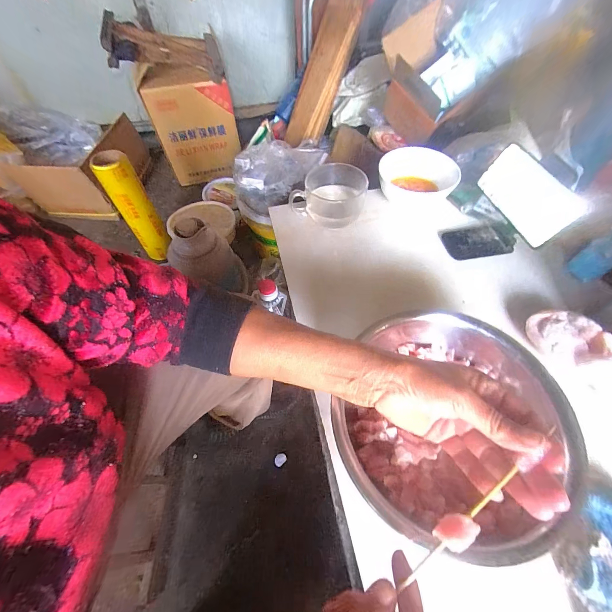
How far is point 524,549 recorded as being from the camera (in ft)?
0.732

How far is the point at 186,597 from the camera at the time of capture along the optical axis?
0.567m

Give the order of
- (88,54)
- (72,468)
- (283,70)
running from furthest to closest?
(283,70) → (88,54) → (72,468)

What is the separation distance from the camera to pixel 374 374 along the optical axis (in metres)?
0.241

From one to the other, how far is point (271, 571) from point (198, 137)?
4.253ft

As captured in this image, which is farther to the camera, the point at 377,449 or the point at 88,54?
the point at 88,54

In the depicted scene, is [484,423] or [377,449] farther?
[377,449]

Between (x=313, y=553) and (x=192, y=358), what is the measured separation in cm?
56.9

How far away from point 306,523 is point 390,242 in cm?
63.0

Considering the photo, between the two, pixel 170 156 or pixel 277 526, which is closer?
pixel 277 526

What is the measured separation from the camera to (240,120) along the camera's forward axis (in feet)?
4.226

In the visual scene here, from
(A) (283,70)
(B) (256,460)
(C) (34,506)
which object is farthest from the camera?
(A) (283,70)

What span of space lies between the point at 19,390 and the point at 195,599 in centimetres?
65.4

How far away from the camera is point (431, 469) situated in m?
0.296

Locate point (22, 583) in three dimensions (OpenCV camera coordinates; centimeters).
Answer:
(-17.0, 16.6, 17.3)

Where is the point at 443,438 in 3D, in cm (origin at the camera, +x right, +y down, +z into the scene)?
(11.8, 11.4, 24.8)

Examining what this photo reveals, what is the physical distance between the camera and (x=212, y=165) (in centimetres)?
114.6

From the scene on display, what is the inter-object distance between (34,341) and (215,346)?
0.451ft

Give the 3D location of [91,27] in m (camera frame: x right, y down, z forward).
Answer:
(-0.571, -0.743, 0.771)

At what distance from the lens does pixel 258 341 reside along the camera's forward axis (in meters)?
0.277

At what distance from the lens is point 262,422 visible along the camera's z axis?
2.432ft

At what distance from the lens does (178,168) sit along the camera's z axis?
1157mm

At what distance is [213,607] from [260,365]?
610 mm
